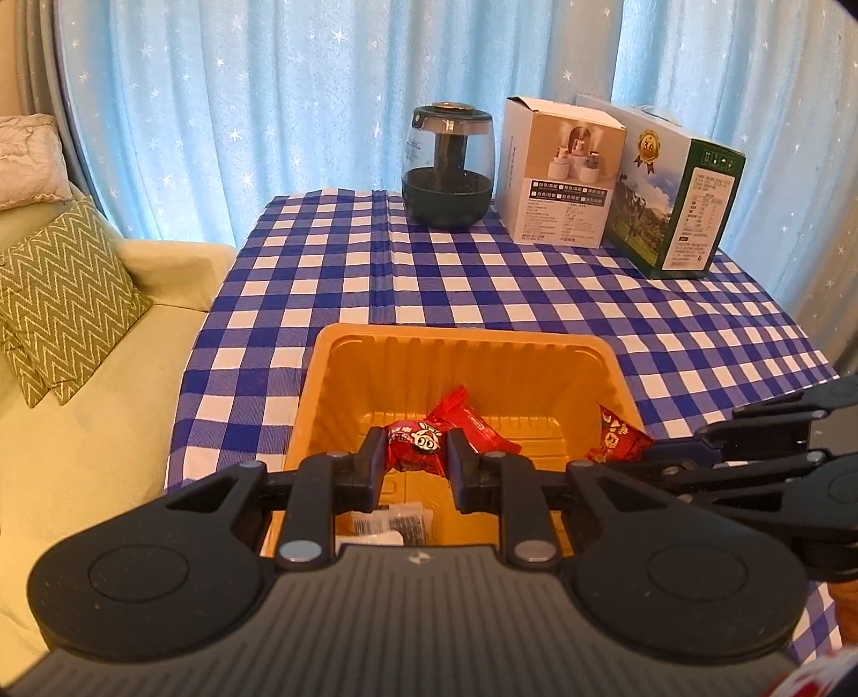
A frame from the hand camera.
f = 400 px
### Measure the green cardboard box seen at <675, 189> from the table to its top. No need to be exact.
19 cm

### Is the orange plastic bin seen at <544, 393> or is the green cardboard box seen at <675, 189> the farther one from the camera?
The green cardboard box

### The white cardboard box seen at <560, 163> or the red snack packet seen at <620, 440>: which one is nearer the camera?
The red snack packet

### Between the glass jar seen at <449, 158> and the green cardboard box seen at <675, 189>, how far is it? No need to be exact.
29 cm

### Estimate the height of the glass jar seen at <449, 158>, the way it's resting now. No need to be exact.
16 cm

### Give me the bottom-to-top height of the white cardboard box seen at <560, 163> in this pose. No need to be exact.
18 cm

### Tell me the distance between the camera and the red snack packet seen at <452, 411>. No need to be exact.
27 cm

